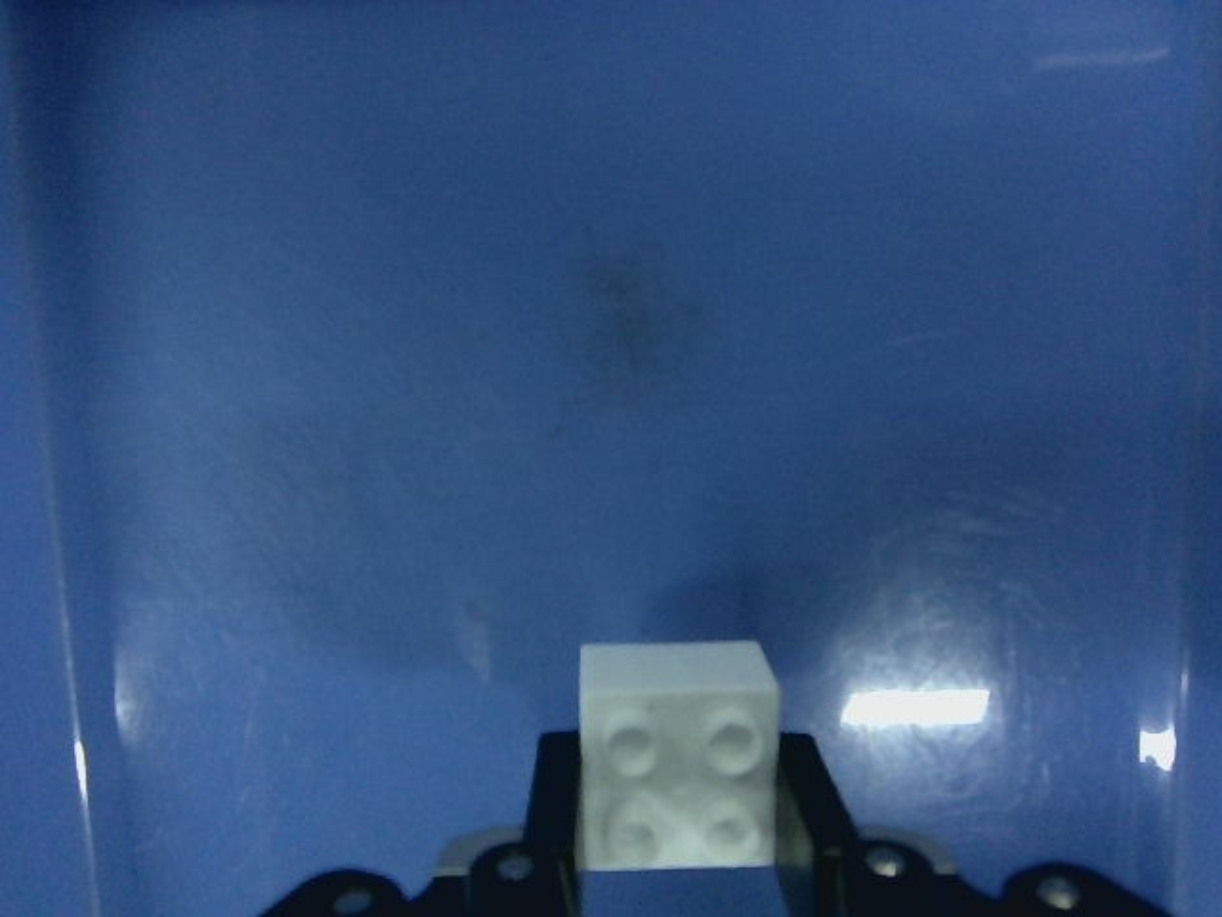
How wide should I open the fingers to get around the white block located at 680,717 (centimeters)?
3.2 centimeters
